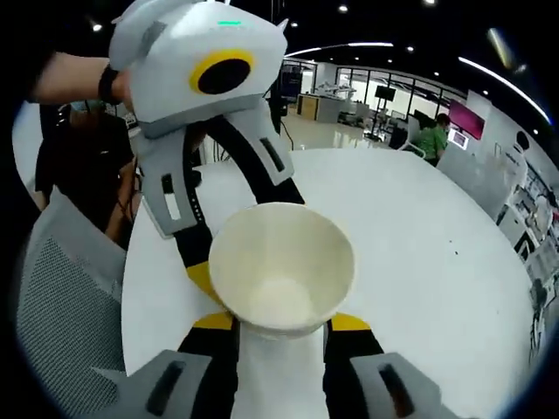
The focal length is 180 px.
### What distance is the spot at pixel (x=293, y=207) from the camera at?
roughly 0.11 metres

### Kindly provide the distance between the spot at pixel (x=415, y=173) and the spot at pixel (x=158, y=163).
roughly 0.77 metres

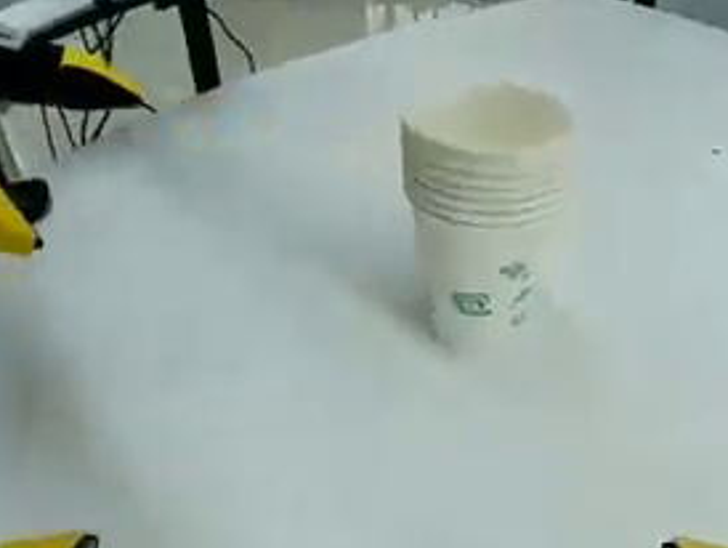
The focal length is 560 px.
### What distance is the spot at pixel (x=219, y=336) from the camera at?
roughly 0.30 metres

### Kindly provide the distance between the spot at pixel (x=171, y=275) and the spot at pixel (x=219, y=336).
roughly 0.07 metres

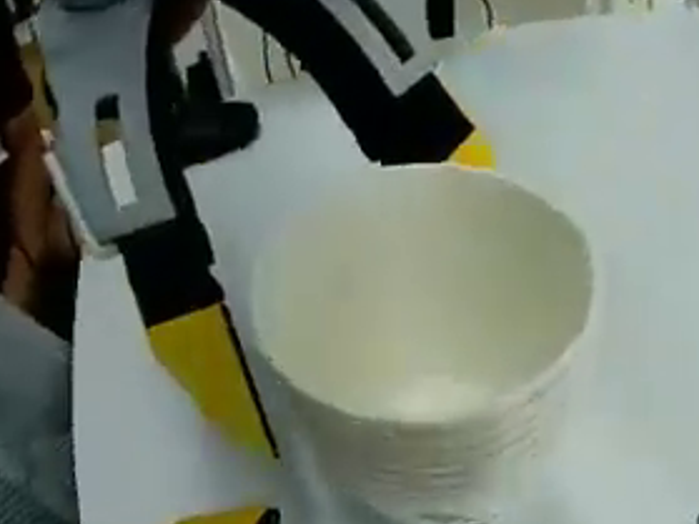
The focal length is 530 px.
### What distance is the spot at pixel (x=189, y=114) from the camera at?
roughly 0.41 metres

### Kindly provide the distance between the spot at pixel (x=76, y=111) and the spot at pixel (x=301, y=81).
roughly 0.39 metres

